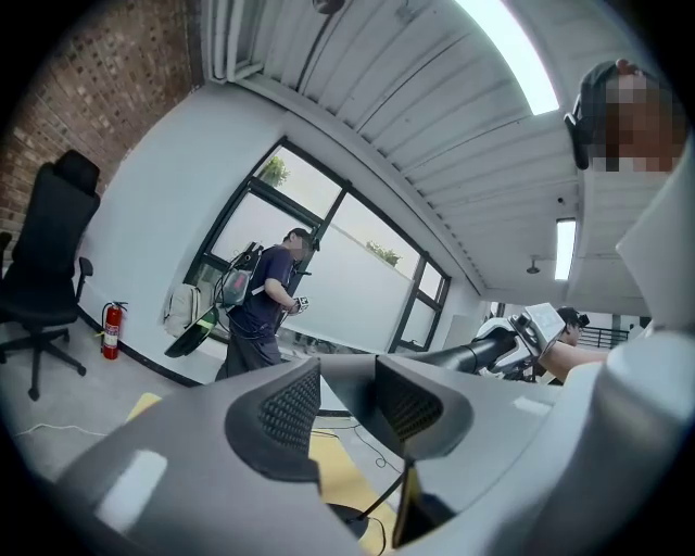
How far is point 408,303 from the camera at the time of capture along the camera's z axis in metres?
2.392

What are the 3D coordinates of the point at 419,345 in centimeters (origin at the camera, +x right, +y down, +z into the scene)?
(128.3, 121.3, 259.0)

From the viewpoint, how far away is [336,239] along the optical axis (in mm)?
1834

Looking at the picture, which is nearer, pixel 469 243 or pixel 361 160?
pixel 361 160

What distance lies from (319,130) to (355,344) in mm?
2484

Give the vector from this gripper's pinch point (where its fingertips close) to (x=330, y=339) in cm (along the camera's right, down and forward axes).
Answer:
(-18.6, 68.2, 172.5)

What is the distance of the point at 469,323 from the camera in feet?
7.459

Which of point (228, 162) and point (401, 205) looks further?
point (401, 205)

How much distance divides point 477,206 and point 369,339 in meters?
2.190

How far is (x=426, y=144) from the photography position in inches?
49.64

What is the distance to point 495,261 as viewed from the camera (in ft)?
7.362

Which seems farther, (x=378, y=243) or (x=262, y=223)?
(x=378, y=243)

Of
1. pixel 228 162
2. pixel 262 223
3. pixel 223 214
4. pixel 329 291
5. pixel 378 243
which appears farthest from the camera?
pixel 378 243

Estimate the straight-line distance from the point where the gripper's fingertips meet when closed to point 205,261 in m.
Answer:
1.658

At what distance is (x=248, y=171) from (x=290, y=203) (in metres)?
0.525

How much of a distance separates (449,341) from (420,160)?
8.838 feet

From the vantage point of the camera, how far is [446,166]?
4.492 feet

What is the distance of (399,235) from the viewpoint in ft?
7.538

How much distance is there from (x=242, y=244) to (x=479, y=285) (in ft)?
13.720

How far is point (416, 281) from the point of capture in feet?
8.087

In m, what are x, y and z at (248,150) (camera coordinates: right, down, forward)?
(-0.851, -1.100, 1.092)

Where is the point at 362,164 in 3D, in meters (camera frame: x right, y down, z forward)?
(0.176, -1.219, 1.576)

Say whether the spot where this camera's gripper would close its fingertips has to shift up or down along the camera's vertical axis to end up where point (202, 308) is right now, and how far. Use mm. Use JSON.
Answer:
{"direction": "down", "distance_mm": 248}

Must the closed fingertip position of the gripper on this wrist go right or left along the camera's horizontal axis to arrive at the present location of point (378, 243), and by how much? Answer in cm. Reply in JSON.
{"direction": "right", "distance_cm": 42.5}

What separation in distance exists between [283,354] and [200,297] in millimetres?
1016

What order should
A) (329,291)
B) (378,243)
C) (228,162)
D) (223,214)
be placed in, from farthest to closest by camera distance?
(378,243)
(329,291)
(223,214)
(228,162)

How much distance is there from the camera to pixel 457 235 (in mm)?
2231
